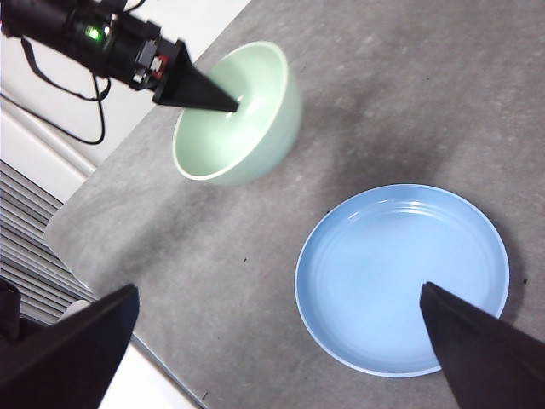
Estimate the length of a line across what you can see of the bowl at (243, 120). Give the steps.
Actual span ~ 13.6 cm
Opposite edges: (203, 181), (284, 53)
Apparent span = sqrt((284 - 203)**2 + (181 - 53)**2) = 151 px
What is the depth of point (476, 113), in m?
0.46
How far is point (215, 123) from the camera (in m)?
0.42
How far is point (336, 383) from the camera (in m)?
0.35
